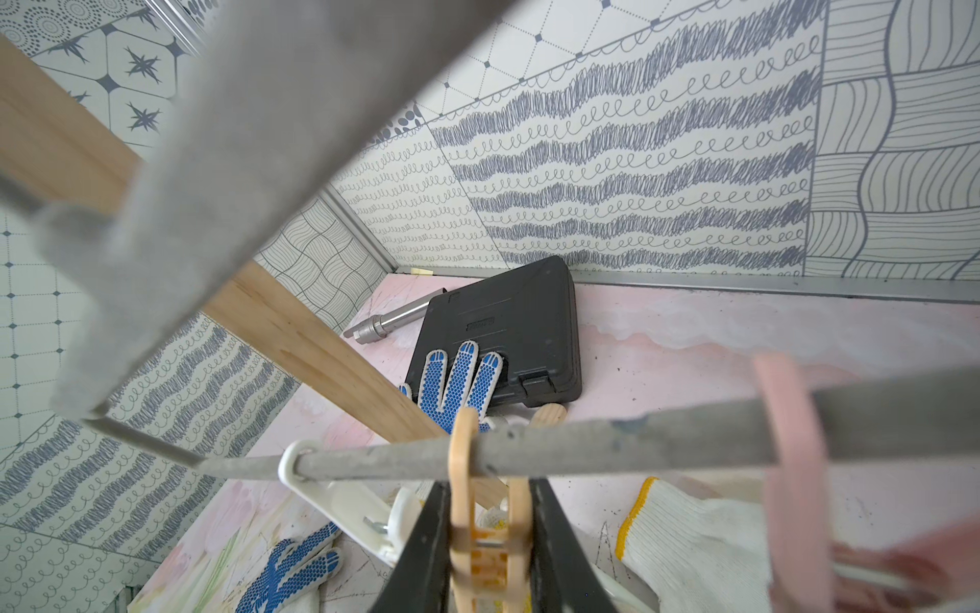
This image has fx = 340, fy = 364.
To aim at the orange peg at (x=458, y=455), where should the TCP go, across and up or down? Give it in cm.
0.6 centimeters to the left; 2.8 centimeters up
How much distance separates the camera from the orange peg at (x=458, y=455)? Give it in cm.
7.2 centimeters
